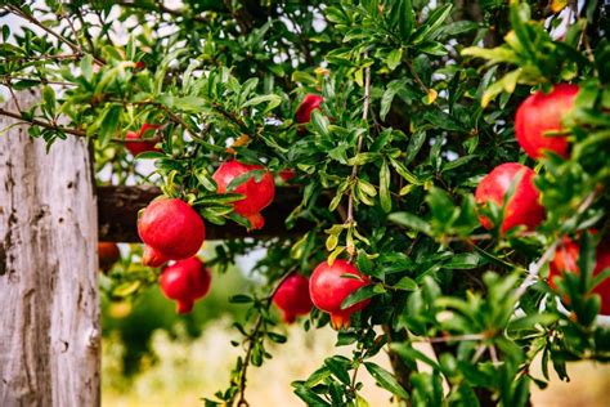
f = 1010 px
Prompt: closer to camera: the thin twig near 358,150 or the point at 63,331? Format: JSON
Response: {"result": "thin twig near 358,150"}

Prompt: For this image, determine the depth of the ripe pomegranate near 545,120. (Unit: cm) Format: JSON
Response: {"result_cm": 105.9}

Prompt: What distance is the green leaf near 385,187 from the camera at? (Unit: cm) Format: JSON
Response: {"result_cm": 131.7}

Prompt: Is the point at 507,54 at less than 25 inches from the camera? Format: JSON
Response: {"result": false}

